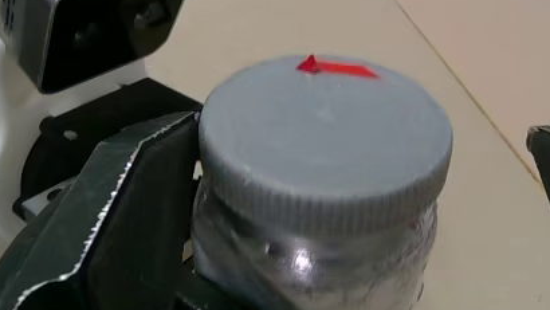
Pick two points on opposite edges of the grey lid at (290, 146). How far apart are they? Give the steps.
Actual size ≈ 4.2 cm
Endpoints: (200, 146), (451, 146)
Apparent size = 451 - 200 = 251 px
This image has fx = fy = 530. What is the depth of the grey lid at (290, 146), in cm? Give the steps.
Distance = focal length · actual size / apparent size = 530 · 4.2 / 251 = 8.9 cm
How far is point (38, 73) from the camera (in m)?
0.123
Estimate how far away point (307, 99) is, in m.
0.097
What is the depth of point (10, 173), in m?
0.144
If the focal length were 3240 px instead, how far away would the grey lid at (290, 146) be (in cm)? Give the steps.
Distance = focal length · actual size / apparent size = 3240 · 4.2 / 251 = 54.2 cm
